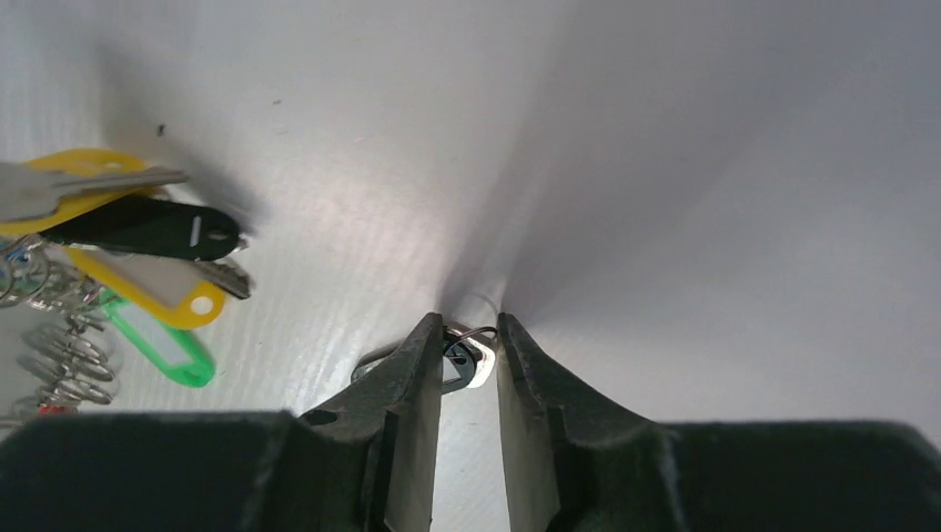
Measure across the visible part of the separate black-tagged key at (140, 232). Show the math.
True size: about 1.6 cm
Endpoints: (138, 254), (145, 197)
Size in the image = sqrt((145 - 138)^2 + (254 - 197)^2) = 57 px
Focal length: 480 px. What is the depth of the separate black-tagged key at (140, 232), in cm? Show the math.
Distance = focal length * true size / size in the image = 480 * 1.6 / 57 = 13.5 cm
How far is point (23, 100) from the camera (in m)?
0.138
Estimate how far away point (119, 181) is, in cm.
12.8
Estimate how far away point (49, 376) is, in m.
0.192
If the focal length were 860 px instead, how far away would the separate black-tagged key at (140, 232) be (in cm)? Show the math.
Distance = focal length * true size / size in the image = 860 * 1.6 / 57 = 24.1 cm
